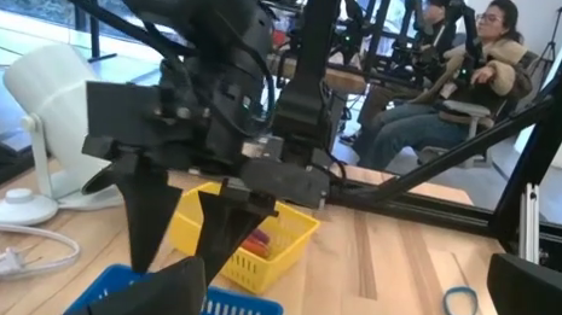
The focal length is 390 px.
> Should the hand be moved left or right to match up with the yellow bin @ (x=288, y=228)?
The yellow bin @ (x=288, y=228)? left.
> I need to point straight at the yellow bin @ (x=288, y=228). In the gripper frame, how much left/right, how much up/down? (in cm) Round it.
It's 5 cm to the left and 14 cm down.
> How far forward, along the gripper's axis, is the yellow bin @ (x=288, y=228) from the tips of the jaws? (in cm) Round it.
35 cm in the pointing direction.
